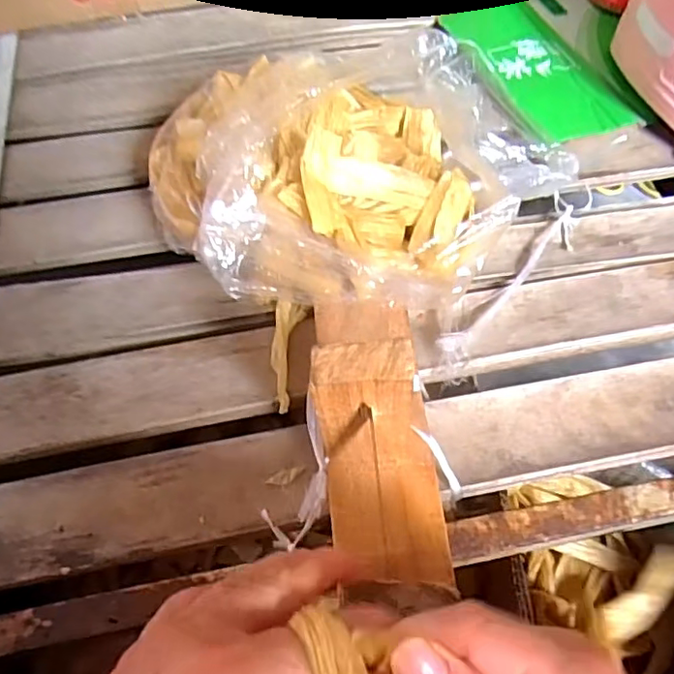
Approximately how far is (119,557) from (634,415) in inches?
12.33

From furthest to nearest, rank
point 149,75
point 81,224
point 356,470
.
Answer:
point 149,75 > point 81,224 > point 356,470

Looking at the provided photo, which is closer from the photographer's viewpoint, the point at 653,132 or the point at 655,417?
the point at 655,417

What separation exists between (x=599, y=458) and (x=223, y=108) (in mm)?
339

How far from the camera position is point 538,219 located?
0.435 metres

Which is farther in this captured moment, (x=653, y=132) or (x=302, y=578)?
(x=653, y=132)

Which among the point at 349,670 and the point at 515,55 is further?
the point at 515,55

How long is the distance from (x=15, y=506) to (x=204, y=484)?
10.8 cm

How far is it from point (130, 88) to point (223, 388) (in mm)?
331

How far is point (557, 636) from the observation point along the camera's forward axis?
0.190 metres

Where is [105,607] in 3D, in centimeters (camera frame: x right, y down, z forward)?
(-12.3, 14.3, 30.6)

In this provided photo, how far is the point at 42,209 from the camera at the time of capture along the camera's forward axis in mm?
452

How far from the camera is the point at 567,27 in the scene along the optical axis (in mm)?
562

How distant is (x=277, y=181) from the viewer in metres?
0.381

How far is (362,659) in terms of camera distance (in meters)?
0.195

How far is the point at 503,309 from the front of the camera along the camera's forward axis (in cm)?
39.3

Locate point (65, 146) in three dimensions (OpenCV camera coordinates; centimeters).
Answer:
(-23.3, -16.3, 49.7)

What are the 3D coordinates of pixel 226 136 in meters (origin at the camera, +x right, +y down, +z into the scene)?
(-0.063, -0.115, 0.330)

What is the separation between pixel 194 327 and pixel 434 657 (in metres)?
0.266

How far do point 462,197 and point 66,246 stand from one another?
0.292m

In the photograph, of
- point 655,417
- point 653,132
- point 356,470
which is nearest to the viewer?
point 356,470

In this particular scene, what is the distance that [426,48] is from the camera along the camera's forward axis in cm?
39.6

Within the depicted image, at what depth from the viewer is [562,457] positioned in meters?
0.341
